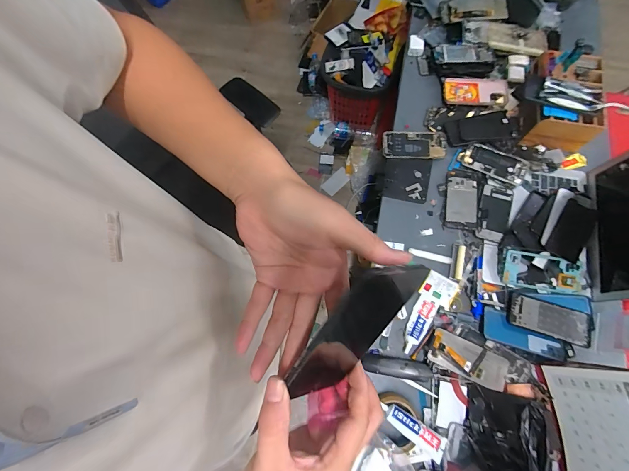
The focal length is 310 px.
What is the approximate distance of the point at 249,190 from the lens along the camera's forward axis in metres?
0.265

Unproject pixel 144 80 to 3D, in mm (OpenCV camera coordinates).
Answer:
(-154, -140, 282)

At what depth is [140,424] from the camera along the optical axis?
0.209m

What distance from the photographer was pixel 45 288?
15.9cm

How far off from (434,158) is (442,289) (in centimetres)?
33.1

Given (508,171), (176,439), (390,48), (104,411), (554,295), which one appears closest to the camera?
(104,411)

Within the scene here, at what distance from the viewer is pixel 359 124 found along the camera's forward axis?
5.247ft

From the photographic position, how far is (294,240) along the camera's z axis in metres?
0.253

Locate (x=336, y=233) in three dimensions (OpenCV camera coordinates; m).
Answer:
(0.017, -0.001, 0.238)

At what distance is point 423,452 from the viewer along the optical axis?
1.997 ft

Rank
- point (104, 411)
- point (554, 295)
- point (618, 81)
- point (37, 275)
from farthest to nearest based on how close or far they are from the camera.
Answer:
1. point (618, 81)
2. point (554, 295)
3. point (104, 411)
4. point (37, 275)

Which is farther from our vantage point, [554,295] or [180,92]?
[554,295]

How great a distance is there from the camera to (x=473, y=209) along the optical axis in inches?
29.68

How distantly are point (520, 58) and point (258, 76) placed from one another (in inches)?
53.40

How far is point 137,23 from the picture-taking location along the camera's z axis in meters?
0.305

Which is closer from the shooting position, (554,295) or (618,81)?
(554,295)

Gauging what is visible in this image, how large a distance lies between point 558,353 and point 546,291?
0.127m

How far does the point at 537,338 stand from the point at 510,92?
0.626 metres

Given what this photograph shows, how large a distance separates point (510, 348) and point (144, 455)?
2.277 feet

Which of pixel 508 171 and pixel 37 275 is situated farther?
pixel 508 171

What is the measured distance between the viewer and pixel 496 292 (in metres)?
0.694

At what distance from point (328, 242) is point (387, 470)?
0.550 meters

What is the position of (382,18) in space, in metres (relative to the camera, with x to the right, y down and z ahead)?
(0.294, -0.940, 1.359)
